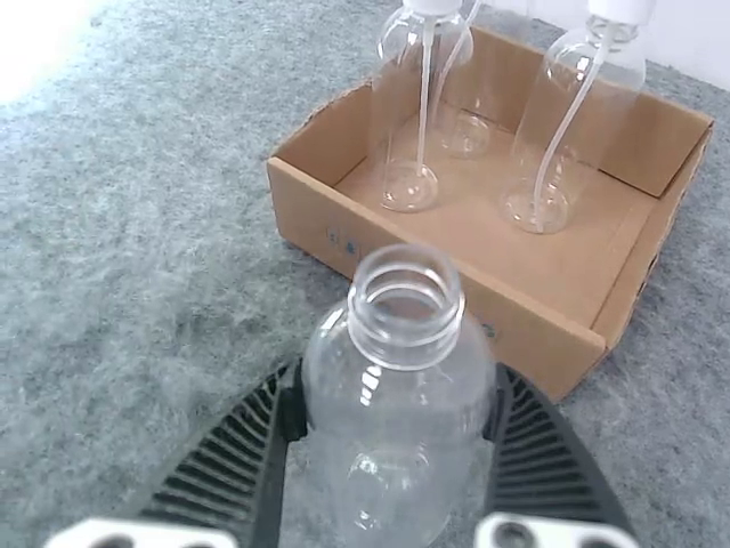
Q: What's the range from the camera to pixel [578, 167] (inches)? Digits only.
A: 10.1
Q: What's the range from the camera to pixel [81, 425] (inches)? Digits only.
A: 8.3
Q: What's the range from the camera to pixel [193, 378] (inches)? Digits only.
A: 8.8
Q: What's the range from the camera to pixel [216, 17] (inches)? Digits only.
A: 15.5
